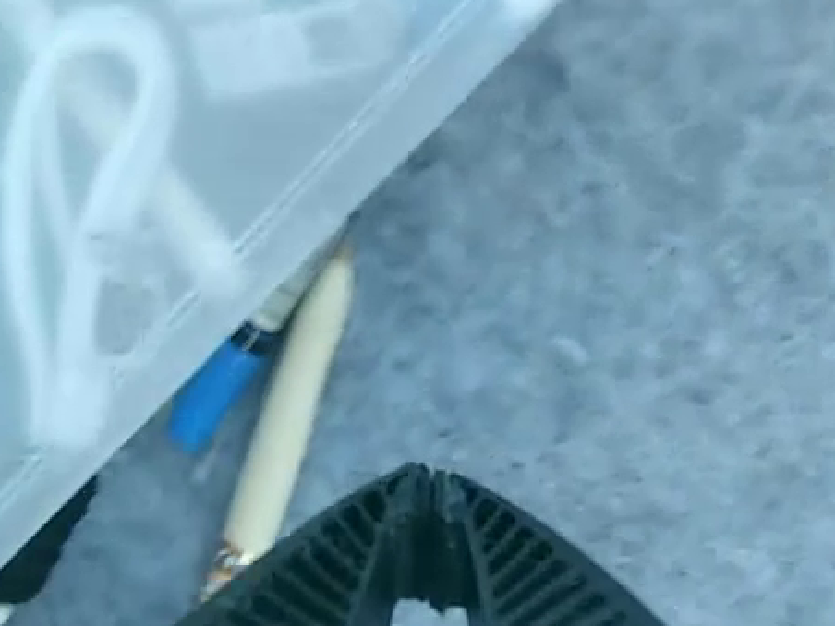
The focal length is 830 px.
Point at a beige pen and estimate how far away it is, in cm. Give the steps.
Position in the image: (276, 449)
Edges: (260, 416), (310, 431)
Size in the image = sqrt((310 - 260)^2 + (431 - 416)^2) = 52 px
Actual size: about 1.1 cm
Distance from the camera = focal length * actual size / size in the image = 830 * 1.1 / 52 = 17.6 cm
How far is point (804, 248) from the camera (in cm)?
19.1
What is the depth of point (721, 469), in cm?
18.6
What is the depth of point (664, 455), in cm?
18.5
